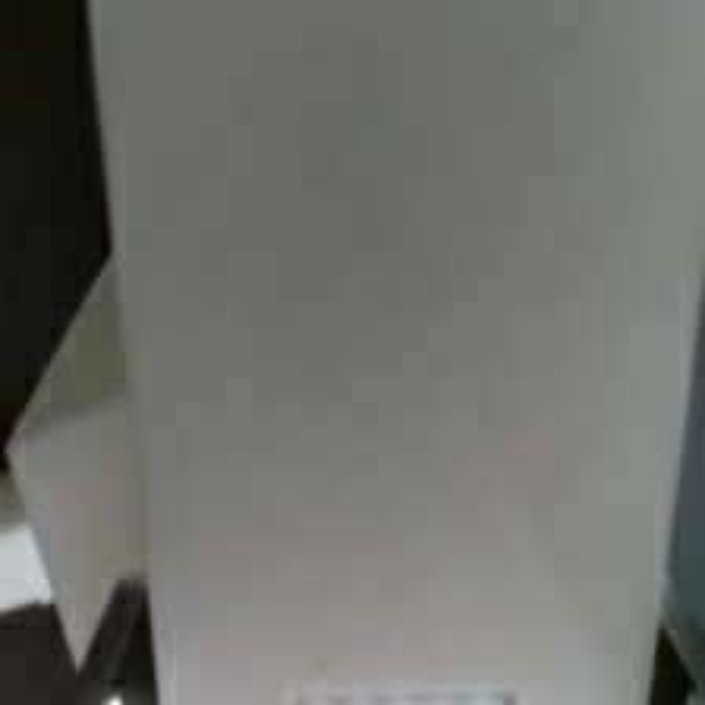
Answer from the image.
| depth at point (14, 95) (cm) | 19.3 |
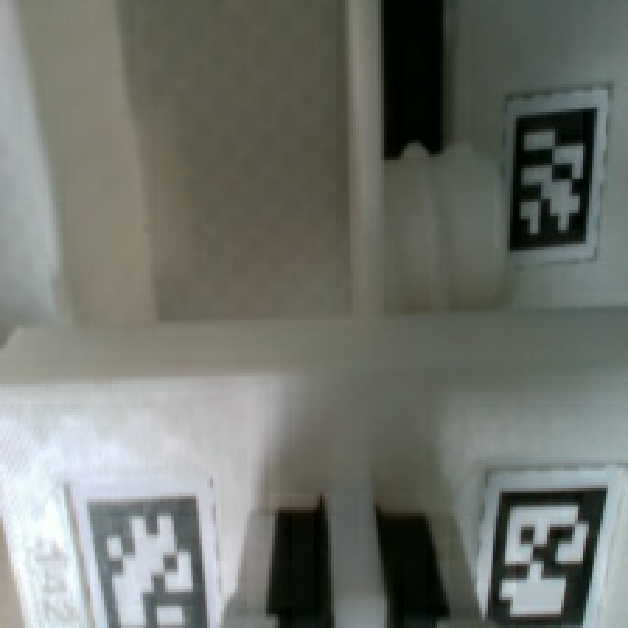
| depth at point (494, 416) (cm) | 7.1 |
